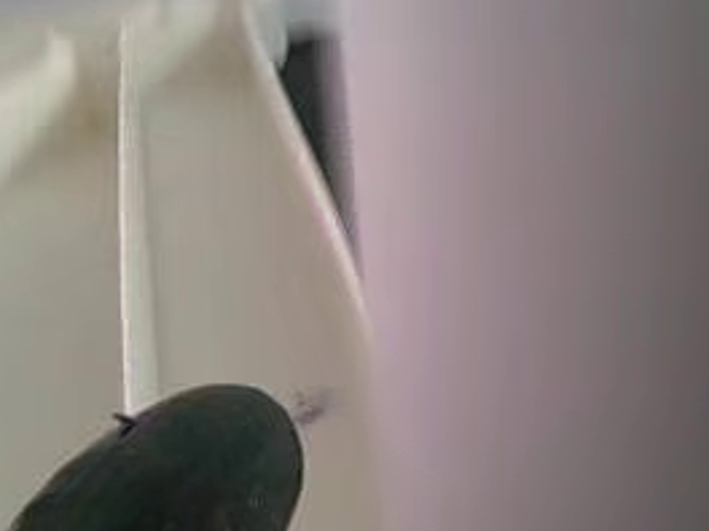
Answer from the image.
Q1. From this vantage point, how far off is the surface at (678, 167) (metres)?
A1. 0.06m

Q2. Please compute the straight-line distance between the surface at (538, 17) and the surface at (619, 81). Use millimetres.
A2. 7mm

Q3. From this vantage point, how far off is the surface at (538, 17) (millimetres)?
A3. 65mm

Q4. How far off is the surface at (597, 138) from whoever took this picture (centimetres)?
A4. 6cm

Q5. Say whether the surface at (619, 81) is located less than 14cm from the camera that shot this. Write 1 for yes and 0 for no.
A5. 1

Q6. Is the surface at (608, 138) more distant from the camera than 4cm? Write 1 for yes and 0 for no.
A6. 1

